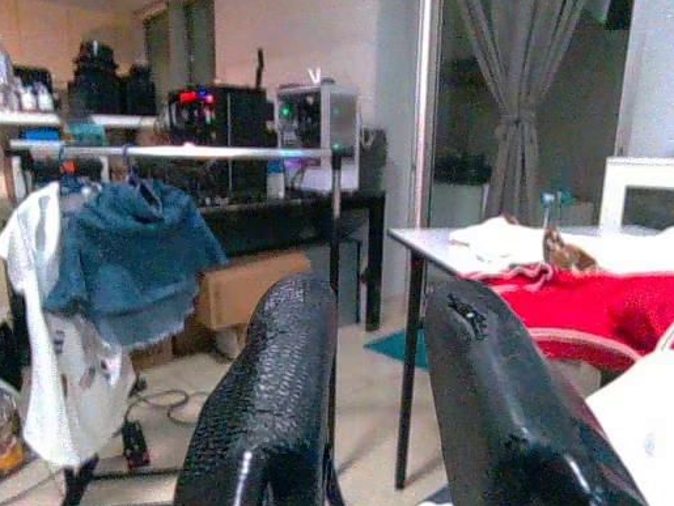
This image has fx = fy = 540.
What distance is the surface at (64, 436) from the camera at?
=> about 43.1 inches
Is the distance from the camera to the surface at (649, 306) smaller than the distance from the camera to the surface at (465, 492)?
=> no
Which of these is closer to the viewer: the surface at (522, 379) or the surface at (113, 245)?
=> the surface at (522, 379)
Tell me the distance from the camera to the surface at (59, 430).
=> about 42.5 inches
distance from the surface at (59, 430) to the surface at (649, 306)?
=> about 42.9 inches
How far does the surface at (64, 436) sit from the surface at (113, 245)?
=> about 16.3 inches
